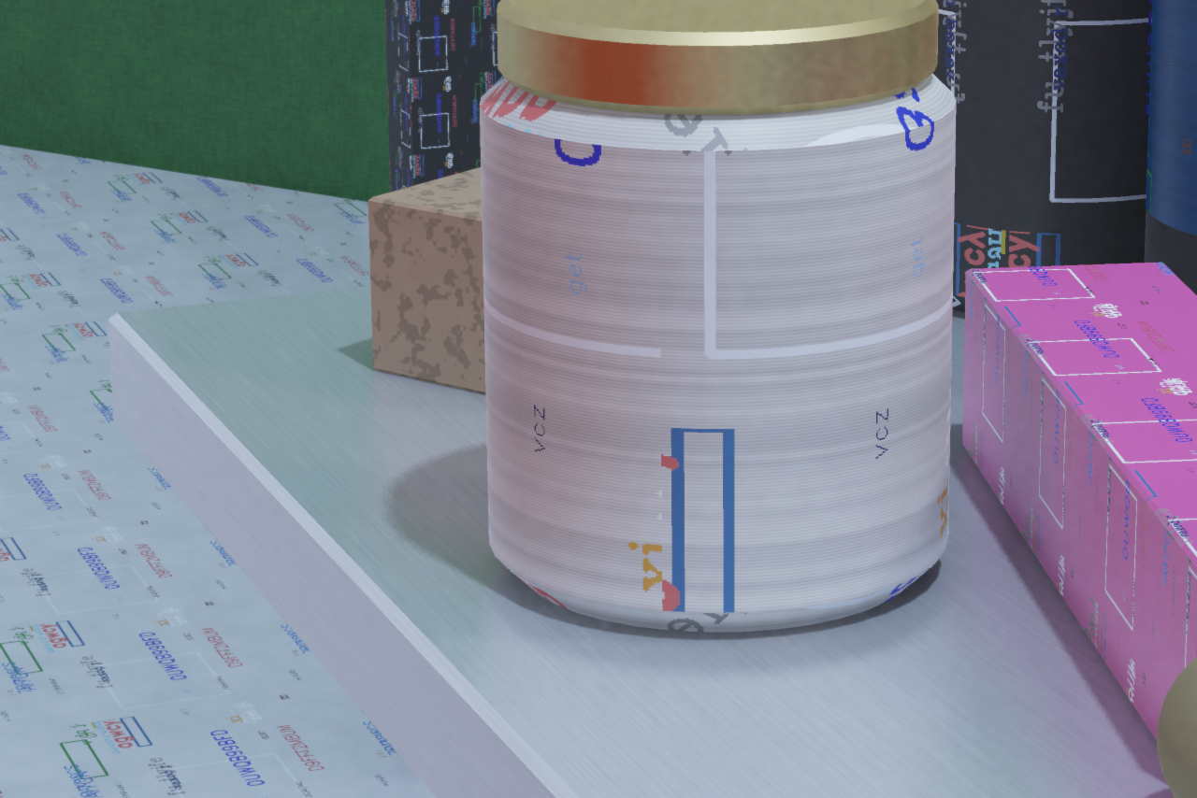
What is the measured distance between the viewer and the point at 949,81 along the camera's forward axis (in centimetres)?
84.1

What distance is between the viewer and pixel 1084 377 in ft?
2.17

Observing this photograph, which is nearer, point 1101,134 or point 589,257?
point 589,257

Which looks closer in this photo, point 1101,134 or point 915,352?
point 915,352

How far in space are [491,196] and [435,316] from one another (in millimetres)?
154

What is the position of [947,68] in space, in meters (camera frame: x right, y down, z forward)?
(0.084, -0.079, 0.840)

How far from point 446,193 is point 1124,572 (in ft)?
0.81

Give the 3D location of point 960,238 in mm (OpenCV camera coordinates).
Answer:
(88, -39, 848)

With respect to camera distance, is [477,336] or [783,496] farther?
[477,336]

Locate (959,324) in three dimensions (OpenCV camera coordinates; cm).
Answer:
(8.8, -1.8, 85.0)

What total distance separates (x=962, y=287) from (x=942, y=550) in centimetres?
19.3

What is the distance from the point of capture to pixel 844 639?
0.64 meters

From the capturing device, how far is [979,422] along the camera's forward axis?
2.408 ft

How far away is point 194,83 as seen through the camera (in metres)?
4.60

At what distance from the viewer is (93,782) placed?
2650mm

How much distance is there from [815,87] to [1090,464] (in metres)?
0.09

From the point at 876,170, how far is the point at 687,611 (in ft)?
0.29

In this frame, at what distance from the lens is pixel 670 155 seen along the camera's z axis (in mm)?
616

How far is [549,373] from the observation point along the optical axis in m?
0.64

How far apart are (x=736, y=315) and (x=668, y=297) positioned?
0.041ft

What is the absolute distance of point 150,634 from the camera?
295.9 cm
